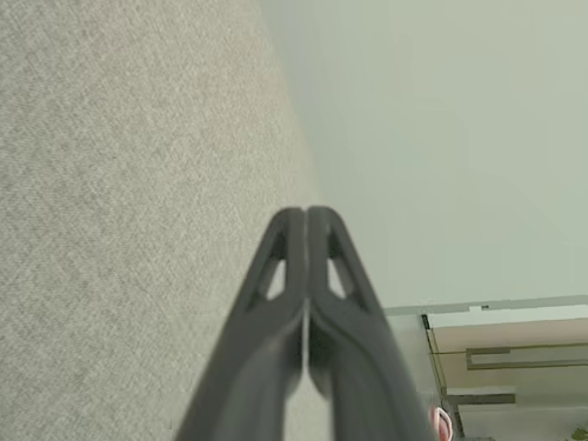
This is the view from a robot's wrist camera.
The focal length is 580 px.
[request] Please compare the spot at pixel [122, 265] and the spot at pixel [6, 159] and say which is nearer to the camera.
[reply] The spot at pixel [6, 159]
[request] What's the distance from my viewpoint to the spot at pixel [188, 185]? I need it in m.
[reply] 0.248 m
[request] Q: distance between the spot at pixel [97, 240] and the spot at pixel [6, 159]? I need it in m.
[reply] 0.043 m
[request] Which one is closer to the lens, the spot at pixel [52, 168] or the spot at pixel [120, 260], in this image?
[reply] The spot at pixel [52, 168]
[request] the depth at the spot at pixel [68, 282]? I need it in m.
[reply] 0.179 m
